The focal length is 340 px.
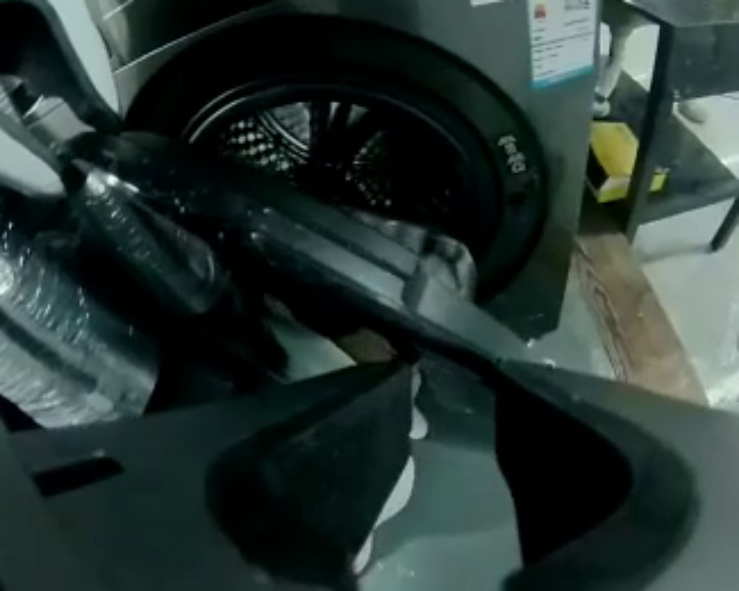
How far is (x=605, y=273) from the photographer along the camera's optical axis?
0.698 metres

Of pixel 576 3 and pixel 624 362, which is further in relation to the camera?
pixel 624 362

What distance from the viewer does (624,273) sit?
67.8 centimetres

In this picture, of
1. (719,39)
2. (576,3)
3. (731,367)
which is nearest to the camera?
(576,3)

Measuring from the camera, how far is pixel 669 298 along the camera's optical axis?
831 mm

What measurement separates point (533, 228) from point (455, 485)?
50.9cm

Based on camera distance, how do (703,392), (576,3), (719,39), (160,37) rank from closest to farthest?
(576,3), (160,37), (719,39), (703,392)

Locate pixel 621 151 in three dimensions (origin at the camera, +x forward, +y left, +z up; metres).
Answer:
(0.673, -0.650, 0.349)

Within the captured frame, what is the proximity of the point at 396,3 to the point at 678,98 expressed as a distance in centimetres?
56.8

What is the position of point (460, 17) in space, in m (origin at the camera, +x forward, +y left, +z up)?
(0.177, -0.055, 0.188)

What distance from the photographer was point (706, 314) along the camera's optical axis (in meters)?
0.760

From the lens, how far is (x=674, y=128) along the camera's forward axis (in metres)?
0.707

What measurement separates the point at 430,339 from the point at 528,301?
18.51 inches

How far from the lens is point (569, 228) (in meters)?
0.379

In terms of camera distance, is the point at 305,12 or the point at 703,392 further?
the point at 703,392

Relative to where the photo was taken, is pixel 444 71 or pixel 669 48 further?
pixel 669 48

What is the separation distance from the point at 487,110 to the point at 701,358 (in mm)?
1029

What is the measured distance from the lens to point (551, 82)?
0.699 feet

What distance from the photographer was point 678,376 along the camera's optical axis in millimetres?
542

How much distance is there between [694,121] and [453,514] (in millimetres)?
1945

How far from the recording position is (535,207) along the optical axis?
13.56 inches

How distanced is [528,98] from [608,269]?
657 mm

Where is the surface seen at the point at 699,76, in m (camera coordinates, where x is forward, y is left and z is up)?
(0.321, -0.546, 0.340)
